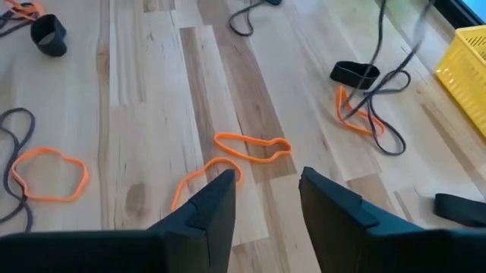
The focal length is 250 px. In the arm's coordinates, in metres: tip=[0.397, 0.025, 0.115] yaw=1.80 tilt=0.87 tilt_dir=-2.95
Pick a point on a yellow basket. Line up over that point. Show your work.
Yellow basket: at (461, 68)
Going straight down, the gripper lands at: (252, 227)
Offset right in the picture: about 0.241 m
Offset up in the picture: about 0.173 m
Picture right, in the arm's axes = (cos(yaw), sin(yaw)) = (cos(1.80), sin(1.80)) = (-0.227, 0.974)
Picture up, in the arm's axes = (-sin(yaw), cos(yaw)) = (-0.974, -0.227)
Move = offset right * picture right + offset up * picture up = 0.241 * (-0.227, 0.974) + 0.173 * (-0.974, -0.227) = (-0.223, 0.195) m
New position = tip + move = (0.397, 0.025) + (-0.223, 0.195) = (0.174, 0.220) m
Distance to move = sqrt((-0.223)^2 + 0.195^2) = 0.296 m
Lined up before the move (within 0.02 m)? 0.296 >= 0.02, so no
